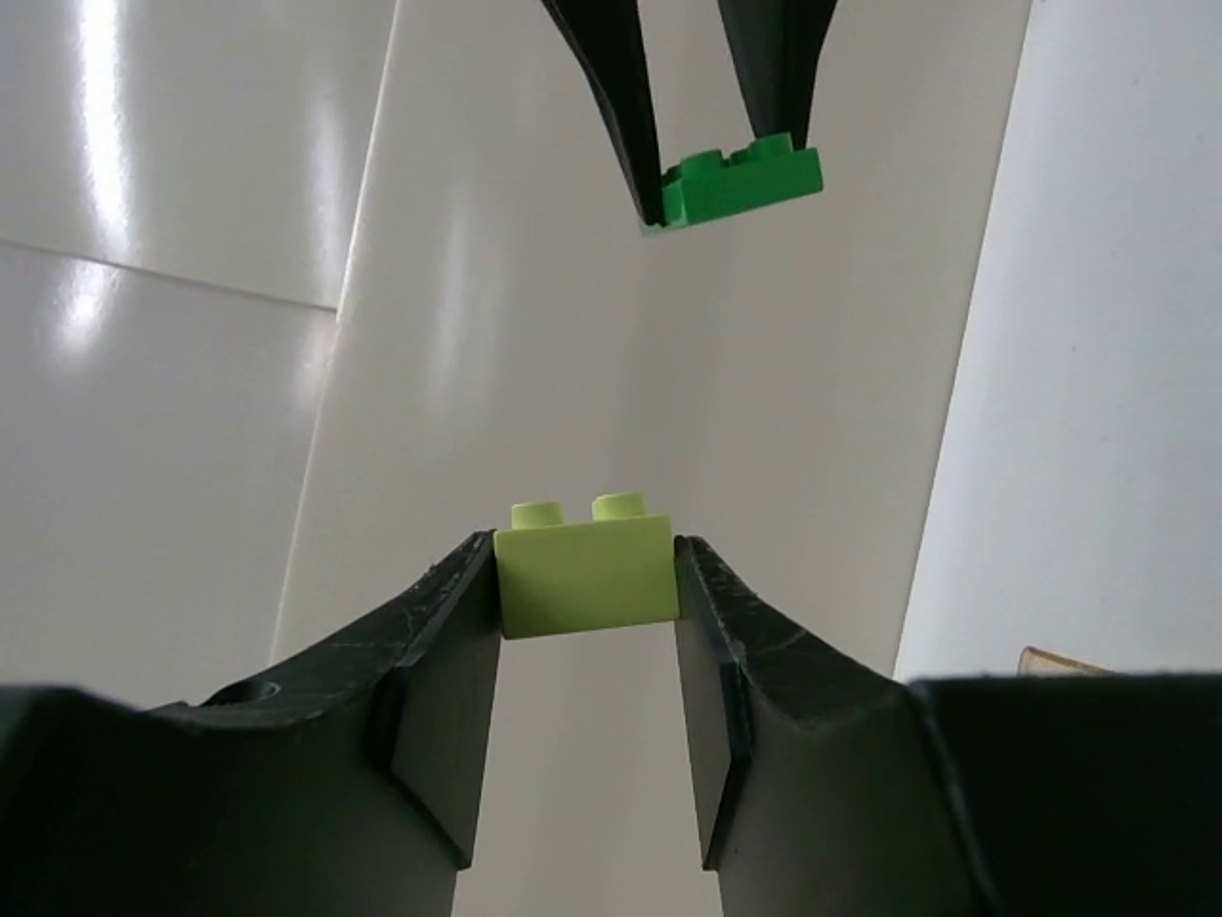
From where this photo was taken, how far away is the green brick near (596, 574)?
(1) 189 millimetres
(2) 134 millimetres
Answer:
(2)
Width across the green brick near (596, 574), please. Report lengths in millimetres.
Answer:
19 millimetres
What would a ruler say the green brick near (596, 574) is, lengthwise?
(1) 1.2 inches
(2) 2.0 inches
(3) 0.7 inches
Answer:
(1)
